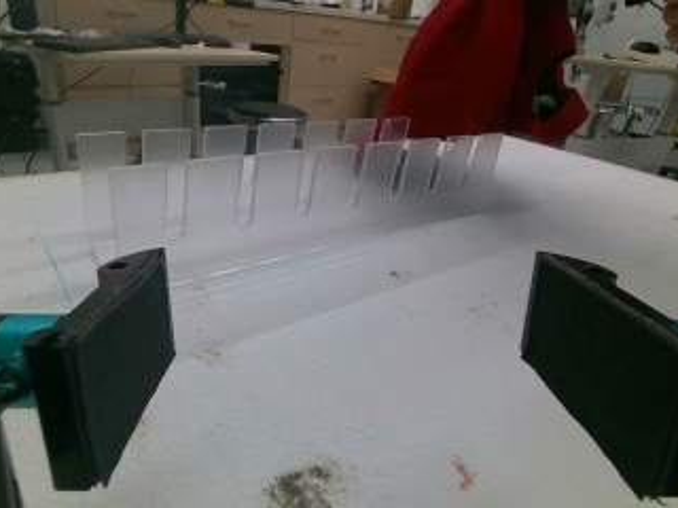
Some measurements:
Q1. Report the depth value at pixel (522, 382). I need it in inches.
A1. roughly 8 inches

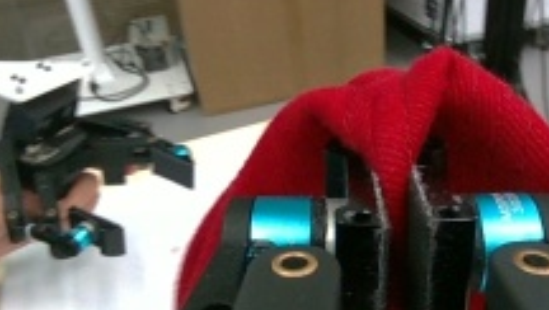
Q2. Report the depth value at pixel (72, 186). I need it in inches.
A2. roughly 16 inches

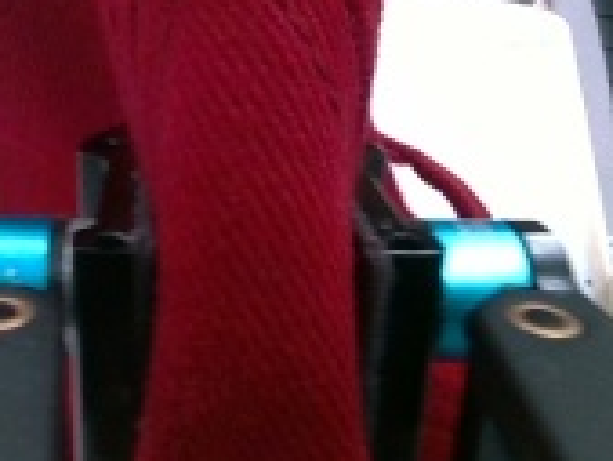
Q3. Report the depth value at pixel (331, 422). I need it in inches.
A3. roughly 3 inches

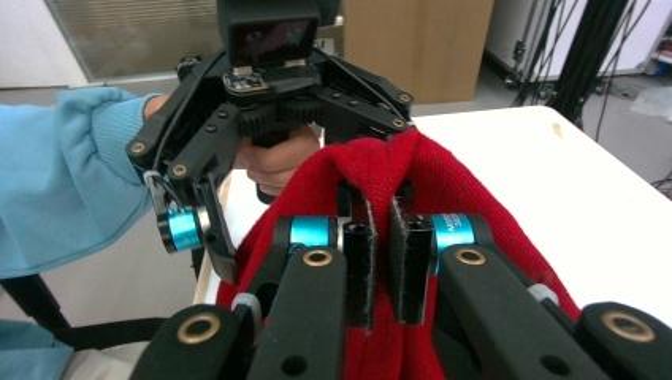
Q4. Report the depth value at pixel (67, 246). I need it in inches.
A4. roughly 11 inches

